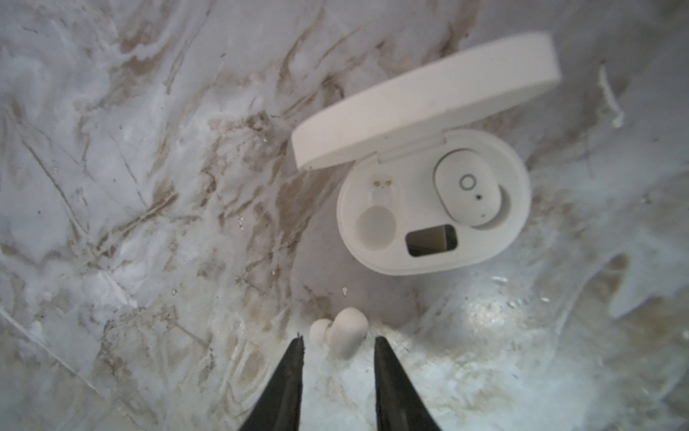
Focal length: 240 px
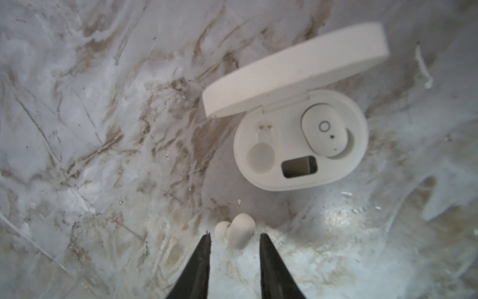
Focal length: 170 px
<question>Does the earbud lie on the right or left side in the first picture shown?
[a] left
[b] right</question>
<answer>b</answer>
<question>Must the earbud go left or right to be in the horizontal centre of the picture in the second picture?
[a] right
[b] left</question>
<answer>b</answer>
